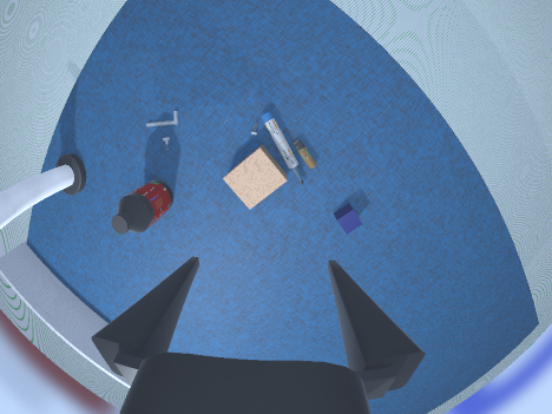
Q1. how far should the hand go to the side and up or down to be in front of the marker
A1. 15mm right, 41mm up

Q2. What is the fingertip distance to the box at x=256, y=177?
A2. 240mm

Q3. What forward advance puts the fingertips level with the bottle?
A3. 183mm

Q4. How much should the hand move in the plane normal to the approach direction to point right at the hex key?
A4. 186mm left, 83mm up

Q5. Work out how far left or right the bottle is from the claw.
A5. 194mm left

